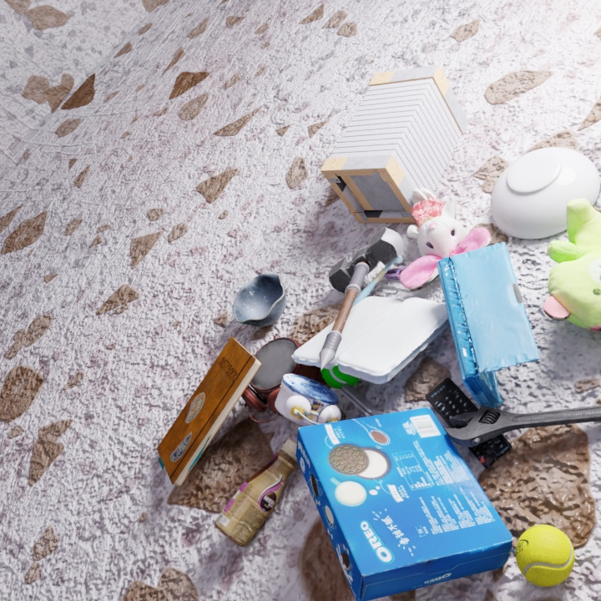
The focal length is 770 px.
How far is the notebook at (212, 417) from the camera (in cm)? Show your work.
Edges: (247, 350), (166, 472)
Real span across the line of sight ≈ 24.0 cm
Apparent span = sqrt((247 - 166)^2 + (472 - 350)^2) = 146 px
Depth = focal length * real span / apparent span = 770 * 24.0 / 146 = 126.6 cm
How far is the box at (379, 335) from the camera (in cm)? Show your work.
Edges: (293, 359), (445, 306)
Real span across the line of sight ≈ 24.6 cm
Apparent span = sqrt((445 - 293)^2 + (359 - 306)^2) = 161 px
Depth = focal length * real span / apparent span = 770 * 24.6 / 161 = 117.7 cm
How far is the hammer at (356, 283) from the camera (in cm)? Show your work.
Edges: (404, 240), (319, 367)
Real span across the line of sight ≈ 23.7 cm
Apparent span = sqrt((404 - 319)^2 + (367 - 240)^2) = 153 px
Depth = focal length * real span / apparent span = 770 * 23.7 / 153 = 119.3 cm
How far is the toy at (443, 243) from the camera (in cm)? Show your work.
Edges: (418, 188), (418, 288)
Real span across the line of sight ≈ 16.3 cm
Apparent span = 288 - 188 = 100 px
Depth = focal length * real span / apparent span = 770 * 16.3 / 100 = 125.5 cm
